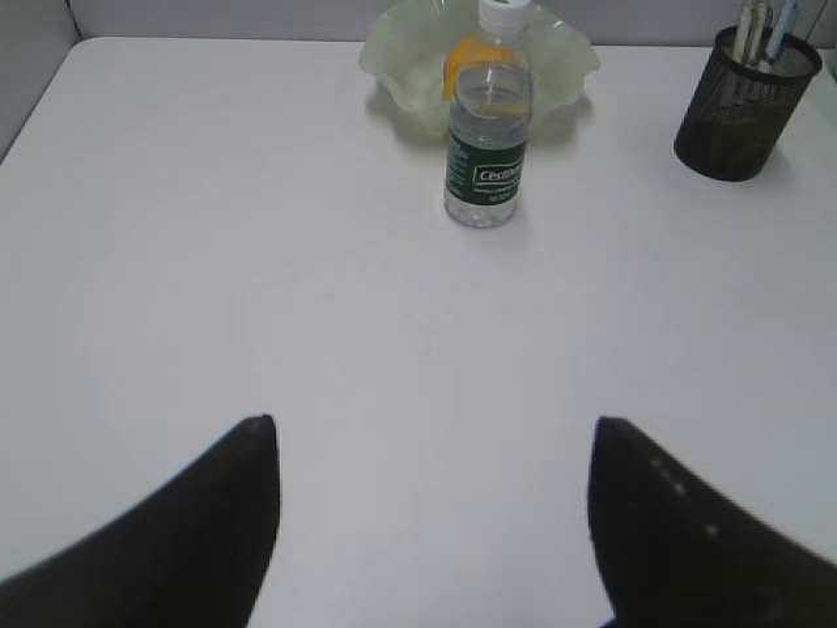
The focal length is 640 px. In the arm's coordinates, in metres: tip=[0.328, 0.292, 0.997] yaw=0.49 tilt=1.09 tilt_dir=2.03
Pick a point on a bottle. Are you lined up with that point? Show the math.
Bottle: at (492, 92)
Spot straight below the gripper: below the picture
Gap right in the picture: about 0.051 m
Gap up in the picture: about 0.331 m
Picture right, in the arm's axes = (cos(yaw), sin(yaw)) = (cos(0.49), sin(0.49)) = (0.882, 0.471)
Picture up, in the arm's axes = (-sin(yaw), cos(yaw)) = (-0.471, 0.882)
Move = gap right * picture right + gap up * picture up = 0.051 * (0.882, 0.471) + 0.331 * (-0.471, 0.882) = (-0.111, 0.316) m
New position = tip + move = (0.328, 0.292) + (-0.111, 0.316) = (0.217, 0.608) m
Distance to move = sqrt((-0.111)^2 + 0.316^2) = 0.335 m
Lined up (within 0.02 m)? 0.335 >= 0.02, so no
